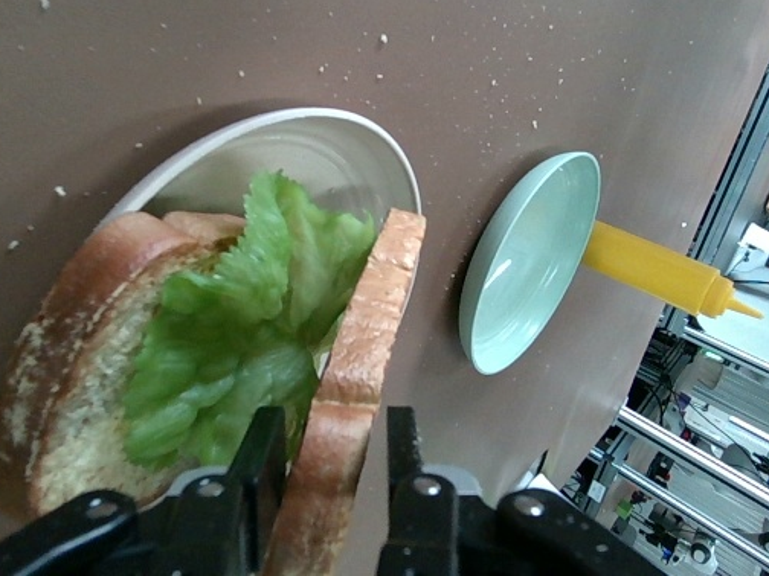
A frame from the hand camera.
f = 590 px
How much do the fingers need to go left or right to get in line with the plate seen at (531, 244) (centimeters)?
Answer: 15.0 centimeters right, roughly.
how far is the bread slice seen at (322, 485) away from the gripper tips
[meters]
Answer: 0.026 meters, roughly.
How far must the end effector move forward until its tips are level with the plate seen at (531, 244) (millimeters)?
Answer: Close to 360 millimeters.
